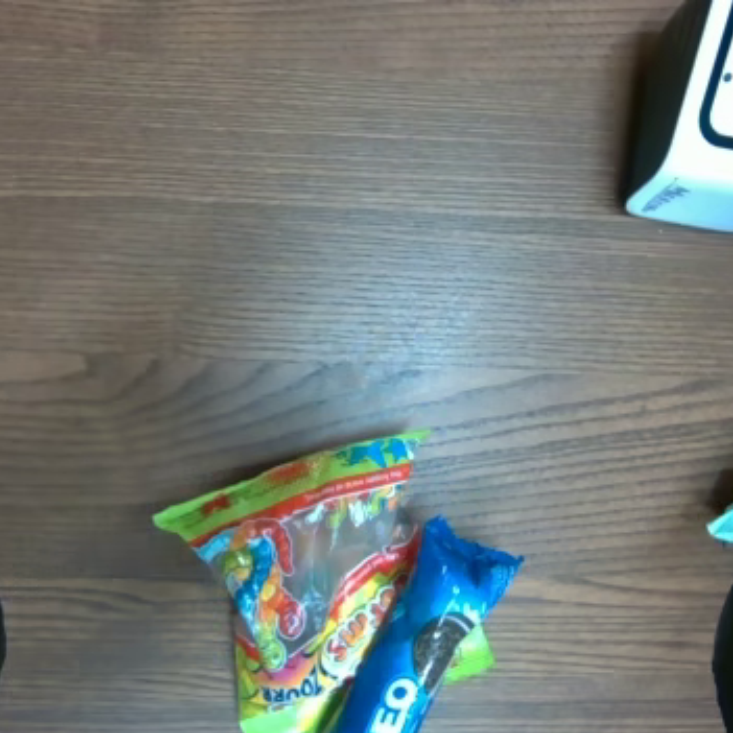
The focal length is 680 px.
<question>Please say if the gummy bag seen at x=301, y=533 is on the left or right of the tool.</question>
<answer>left</answer>
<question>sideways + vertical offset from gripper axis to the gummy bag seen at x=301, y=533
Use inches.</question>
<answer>left: 0.9 / down: 5.5</answer>
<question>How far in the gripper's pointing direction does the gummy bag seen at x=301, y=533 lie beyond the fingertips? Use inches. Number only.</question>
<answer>7.5</answer>
